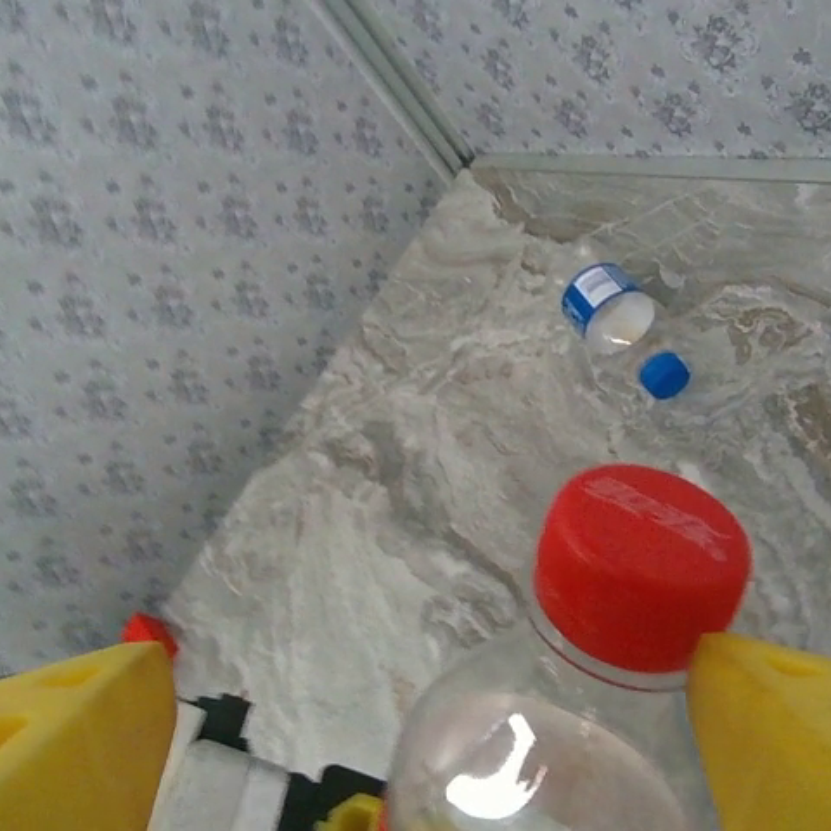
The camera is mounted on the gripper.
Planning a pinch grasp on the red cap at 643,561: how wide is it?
Width-wise, the red cap at 643,561 comes in at 0.028 m.
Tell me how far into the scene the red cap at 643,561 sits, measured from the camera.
The estimated depth of the red cap at 643,561 from the camera is 0.088 m.
